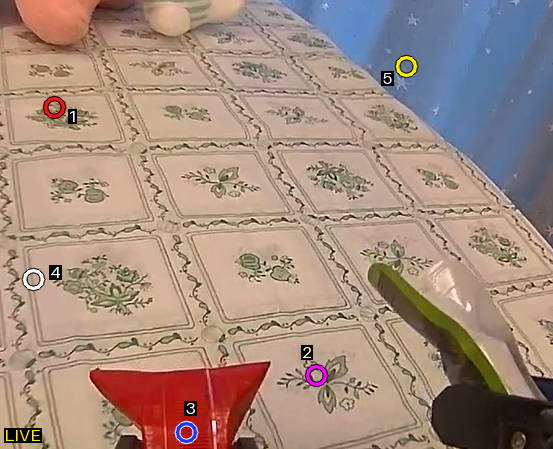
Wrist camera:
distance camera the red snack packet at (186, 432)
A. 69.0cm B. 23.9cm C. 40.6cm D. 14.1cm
D. 14.1cm
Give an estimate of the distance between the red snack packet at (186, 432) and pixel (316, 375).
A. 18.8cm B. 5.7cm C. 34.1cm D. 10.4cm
A. 18.8cm
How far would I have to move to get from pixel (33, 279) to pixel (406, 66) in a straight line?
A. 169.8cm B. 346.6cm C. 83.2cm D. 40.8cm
C. 83.2cm
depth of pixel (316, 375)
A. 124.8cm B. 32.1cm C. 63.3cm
B. 32.1cm
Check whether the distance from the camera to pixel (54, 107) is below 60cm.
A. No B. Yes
B. Yes
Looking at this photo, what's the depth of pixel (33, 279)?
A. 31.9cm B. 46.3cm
A. 31.9cm
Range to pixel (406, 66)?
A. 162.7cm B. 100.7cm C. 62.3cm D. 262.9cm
B. 100.7cm
